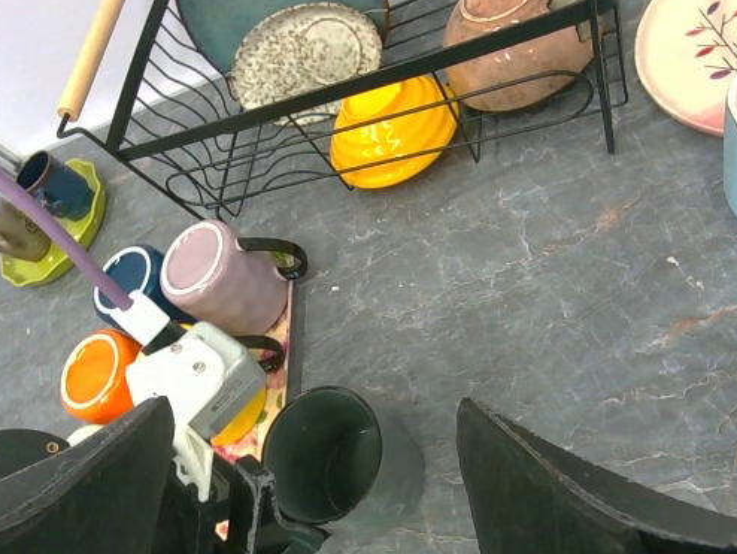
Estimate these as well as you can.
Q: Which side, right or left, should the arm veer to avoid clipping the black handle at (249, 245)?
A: right
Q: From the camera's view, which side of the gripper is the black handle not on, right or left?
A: right
